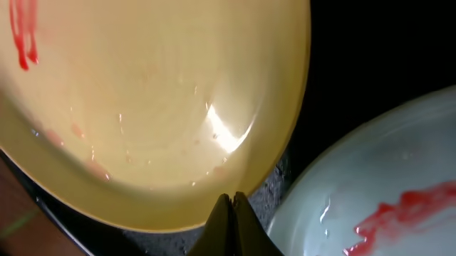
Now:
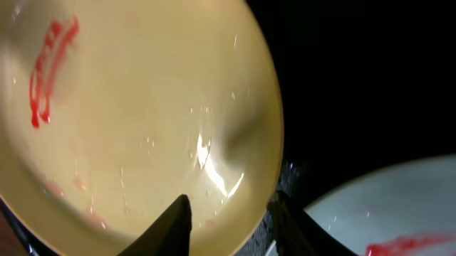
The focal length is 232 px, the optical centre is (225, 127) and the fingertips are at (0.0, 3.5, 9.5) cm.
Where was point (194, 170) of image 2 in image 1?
[200, 108]
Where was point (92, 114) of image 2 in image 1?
[84, 47]
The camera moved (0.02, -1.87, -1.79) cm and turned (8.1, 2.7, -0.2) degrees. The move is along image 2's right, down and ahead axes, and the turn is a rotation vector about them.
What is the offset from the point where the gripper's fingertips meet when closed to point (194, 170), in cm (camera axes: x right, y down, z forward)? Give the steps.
In image 1: (200, 108)
Lens distortion: small
Corrected for the turn = (200, 108) rotated by (-8.1, -2.7, 0.2) degrees = (189, 141)
Shift in y = 141 - 170 = -29 px
Pixels from centre = 141 - 127 = 14 px
Depth = (focal length * move down - pixels from centre * move ahead) / shift = (232 * (-1.87) - 14 * (-1.79)) / (-29) = (-433.84 - (-25.06)) / (-29) = -408.78 / (-29) = 14.1 cm
Right of the camera = (x - centre x) * depth / focal length = (194 - 225) * 14.1 / 232 = -1.9 cm
Down from the camera = (y - centre y) * depth / focal length = (170 - 127) * 14.1 / 232 = 2.6 cm
From the fingertips = (right, down, depth) - fingertips = (-1.9, 2.6, 14.1) - (0.0, 3.5, 9.5) = (-1.9, -0.9, 4.6) cm
Would closing now pinch that exact spot? no
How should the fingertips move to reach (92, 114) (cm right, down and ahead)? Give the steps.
In image 1: (84, 47)
Lens distortion: small
Corrected for the turn = (84, 47) rotated by (-8.1, -2.7, 0.2) degrees = (75, 80)
Shift in y = 80 - 114 = -34 px
Pixels from centre = 80 - 127 = -47 px
Depth = (focal length * move down - pixels from centre * move ahead) / shift = (232 * (-1.87) - (-47) * (-1.79)) / (-34) = (-433.84 - 84.13) / (-34) = -517.97 / (-34) = 15.2 cm
Right of the camera = (x - centre x) * depth / focal length = (92 - 225) * 15.2 / 232 = -8.7 cm
Down from the camera = (y - centre y) * depth / focal length = (114 - 127) * 15.2 / 232 = -0.9 cm
From the fingertips = (right, down, depth) - fingertips = (-8.7, -0.9, 15.2) - (0.0, 3.5, 9.5) = (-8.7, -4.4, 5.7) cm
Would closing now pinch that exact spot? no
